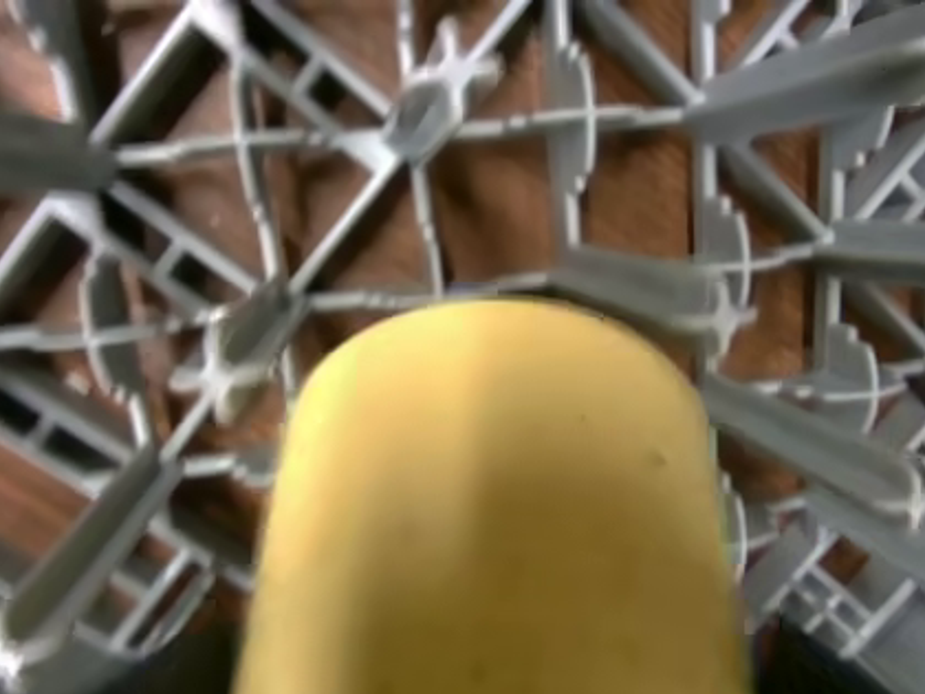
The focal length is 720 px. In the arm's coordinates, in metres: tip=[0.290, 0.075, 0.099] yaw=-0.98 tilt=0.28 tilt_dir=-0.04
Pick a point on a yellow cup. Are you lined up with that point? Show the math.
Yellow cup: at (487, 551)
Spot straight below the gripper: (431, 436)
Error right in the image ≈ -0.002 m
Error up in the image ≈ 0.021 m (measured in the arm's xy plane; from this camera angle, the point appears below the landing spot)
Image right, in the arm's axes = (cos(yaw), sin(yaw)) = (cos(-0.98), sin(-0.98)) = (0.557, -0.830)
Image up, in the arm's axes = (-sin(yaw), cos(yaw)) = (0.830, 0.557)
Move = error right × image right + error up × image up = -0.002 × (0.557, -0.830) + 0.021 × (0.830, 0.557) = (0.016, 0.013) m
New position = tip + move = (0.290, 0.075) + (0.016, 0.013) = (0.306, 0.088) m
Length of the move = √(0.016² + 0.013²) = 0.021 m
Lined up (within 0.02 m)? 0.021 ≥ 0.02, so no
